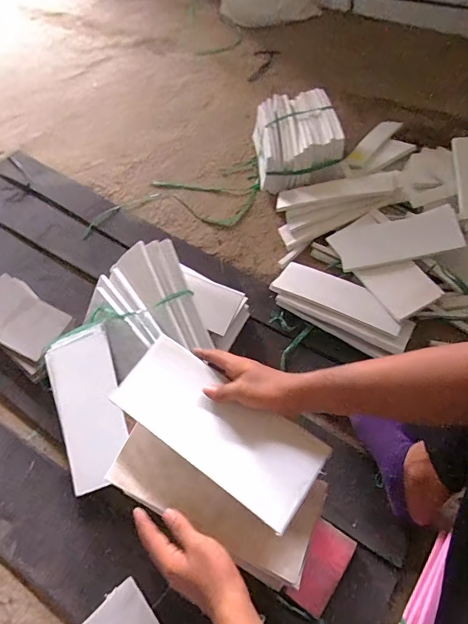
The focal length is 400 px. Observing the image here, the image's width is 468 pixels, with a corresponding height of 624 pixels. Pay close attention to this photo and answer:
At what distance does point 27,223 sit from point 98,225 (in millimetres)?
205

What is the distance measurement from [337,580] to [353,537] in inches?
2.75

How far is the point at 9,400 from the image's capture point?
863mm

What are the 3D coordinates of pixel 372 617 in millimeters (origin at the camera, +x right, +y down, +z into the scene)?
(214, 470, 615)

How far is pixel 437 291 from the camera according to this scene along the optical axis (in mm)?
843

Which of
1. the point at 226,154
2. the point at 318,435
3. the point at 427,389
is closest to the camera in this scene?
the point at 427,389

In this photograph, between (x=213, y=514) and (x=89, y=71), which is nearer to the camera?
(x=213, y=514)

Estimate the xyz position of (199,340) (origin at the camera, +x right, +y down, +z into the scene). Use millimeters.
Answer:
(-70, 58, 805)

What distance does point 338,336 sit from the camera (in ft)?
2.765

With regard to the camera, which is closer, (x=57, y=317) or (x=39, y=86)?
(x=57, y=317)

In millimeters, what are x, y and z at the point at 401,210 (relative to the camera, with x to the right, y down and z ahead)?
(400, -241, 952)

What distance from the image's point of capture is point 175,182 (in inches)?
44.43

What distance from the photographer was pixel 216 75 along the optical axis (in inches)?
54.34

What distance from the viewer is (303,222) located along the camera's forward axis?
3.299 feet

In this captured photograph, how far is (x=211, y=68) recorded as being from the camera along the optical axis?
1.401 meters

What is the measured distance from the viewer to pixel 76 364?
0.800 m

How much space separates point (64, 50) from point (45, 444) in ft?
4.896

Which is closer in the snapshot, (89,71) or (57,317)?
(57,317)

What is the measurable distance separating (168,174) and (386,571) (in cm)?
106.5

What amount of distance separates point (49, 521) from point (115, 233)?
0.681 metres

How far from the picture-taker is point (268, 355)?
879 millimetres

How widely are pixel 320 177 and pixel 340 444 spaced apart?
675mm

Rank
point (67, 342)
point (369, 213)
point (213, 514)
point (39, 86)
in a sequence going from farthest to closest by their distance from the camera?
point (39, 86) > point (369, 213) > point (67, 342) > point (213, 514)
